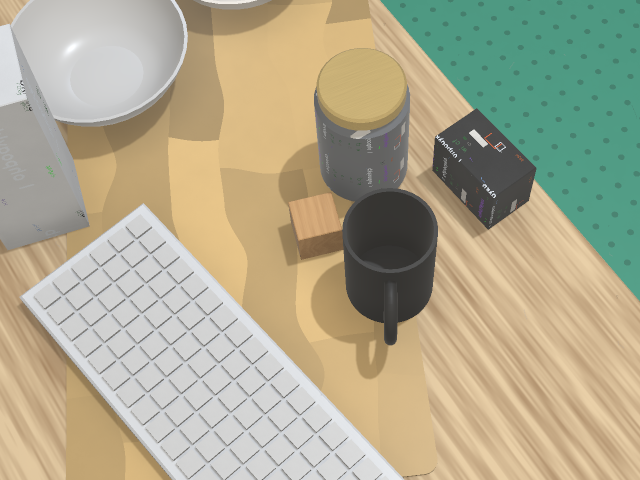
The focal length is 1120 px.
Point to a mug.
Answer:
[389,243]

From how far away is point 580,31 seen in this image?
1.861 metres

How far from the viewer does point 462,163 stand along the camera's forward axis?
36.07 inches

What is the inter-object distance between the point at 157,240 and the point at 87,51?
0.223 meters

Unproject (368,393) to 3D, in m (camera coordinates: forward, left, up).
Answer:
(0.888, -0.038, -0.121)

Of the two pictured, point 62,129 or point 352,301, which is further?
point 62,129

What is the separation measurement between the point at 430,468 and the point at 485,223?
21.6 cm

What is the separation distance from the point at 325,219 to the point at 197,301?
12.4 cm

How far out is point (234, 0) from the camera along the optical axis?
106.7cm

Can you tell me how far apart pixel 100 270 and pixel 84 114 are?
0.163 meters

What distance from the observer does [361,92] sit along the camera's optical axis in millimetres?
865

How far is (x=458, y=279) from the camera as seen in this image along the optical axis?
3.055ft

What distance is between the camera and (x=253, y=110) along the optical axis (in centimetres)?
101.5

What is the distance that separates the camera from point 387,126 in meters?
0.870

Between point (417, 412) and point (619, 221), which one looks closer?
point (417, 412)

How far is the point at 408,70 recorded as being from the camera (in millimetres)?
1029

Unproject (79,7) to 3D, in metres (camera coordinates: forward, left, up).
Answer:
(1.044, 0.224, 0.216)

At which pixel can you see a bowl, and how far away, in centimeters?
(101, 55), 104.6 centimeters
